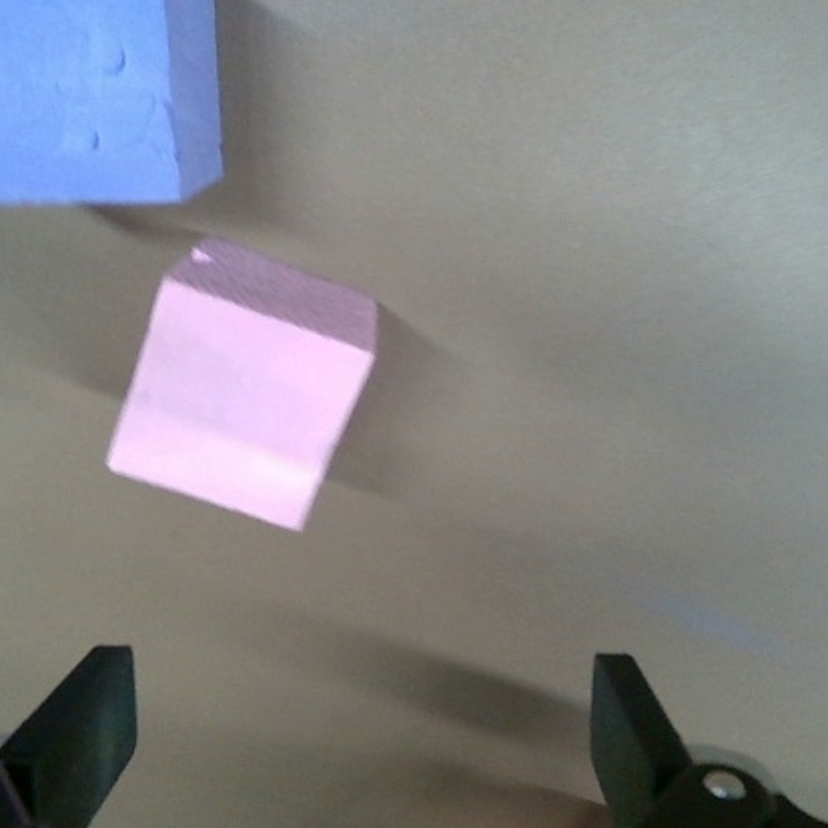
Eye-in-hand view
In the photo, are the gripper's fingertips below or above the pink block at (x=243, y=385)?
below
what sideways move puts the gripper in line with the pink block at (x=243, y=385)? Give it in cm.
4 centimetres left
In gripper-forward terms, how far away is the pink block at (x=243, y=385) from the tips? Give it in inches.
2 inches
